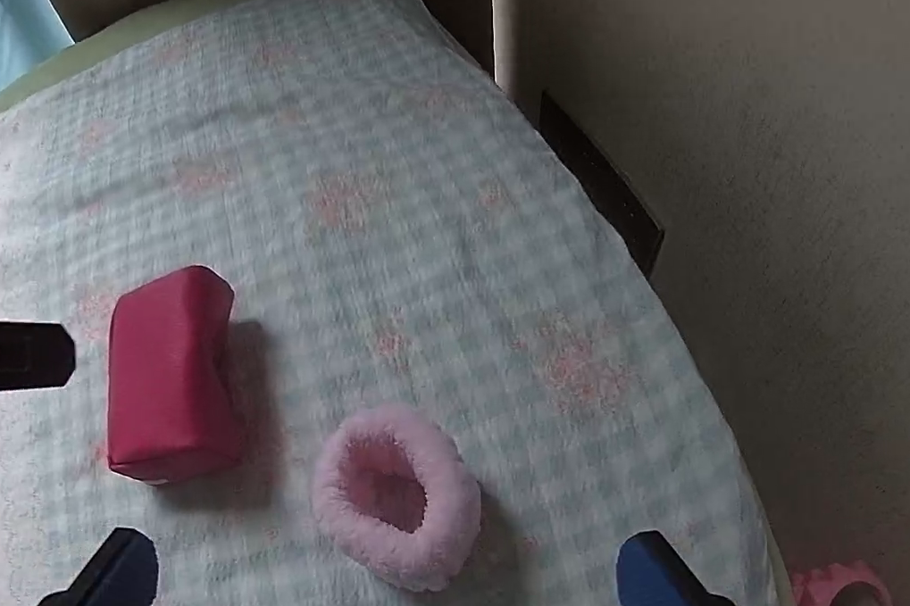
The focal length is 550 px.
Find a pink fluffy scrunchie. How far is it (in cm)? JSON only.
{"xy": [393, 489], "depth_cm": 21.9}
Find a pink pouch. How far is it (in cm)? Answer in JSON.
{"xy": [175, 429], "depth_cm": 22.7}
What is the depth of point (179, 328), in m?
0.242
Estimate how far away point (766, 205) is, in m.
0.319
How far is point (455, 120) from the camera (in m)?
0.327
